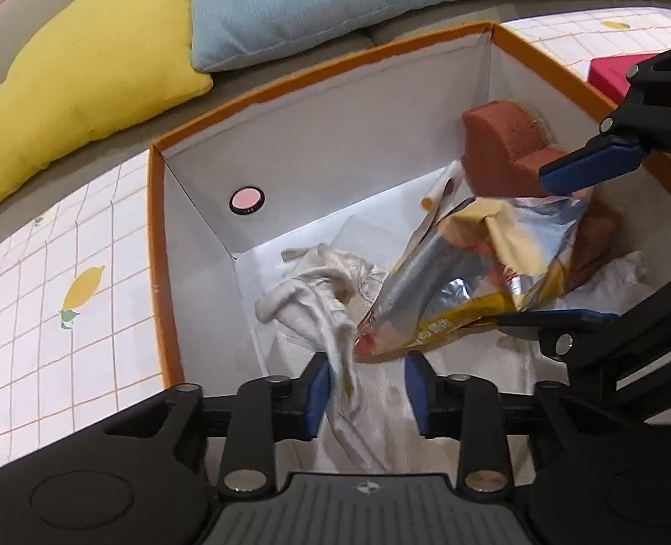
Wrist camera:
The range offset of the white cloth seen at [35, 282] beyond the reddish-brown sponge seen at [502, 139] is 14.6cm.
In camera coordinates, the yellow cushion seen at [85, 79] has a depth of 39.1cm.
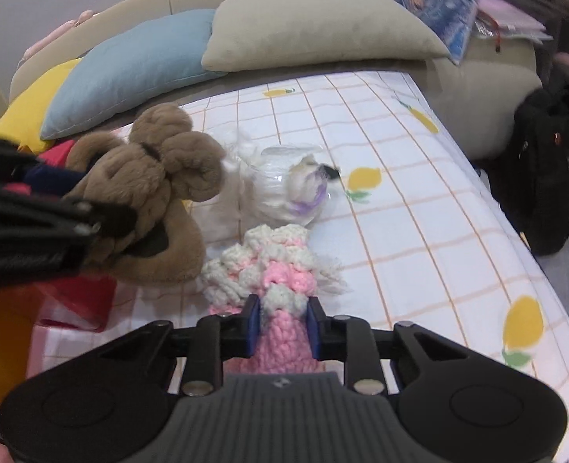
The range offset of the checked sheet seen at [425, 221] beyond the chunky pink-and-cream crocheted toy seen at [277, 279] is 8.9cm.
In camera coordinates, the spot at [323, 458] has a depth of 3.5cm.
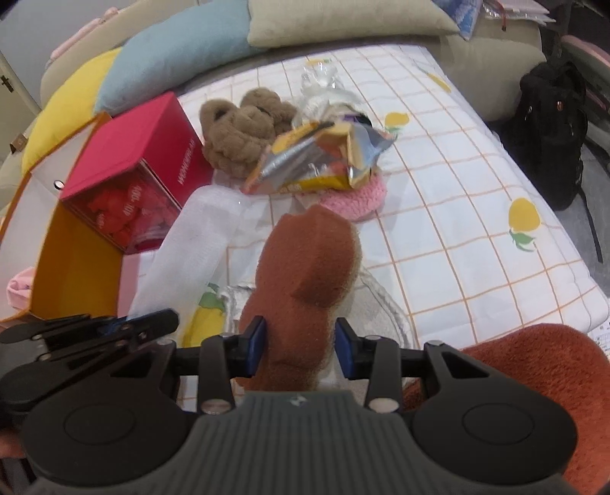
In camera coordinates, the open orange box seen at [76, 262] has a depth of 22.3cm.
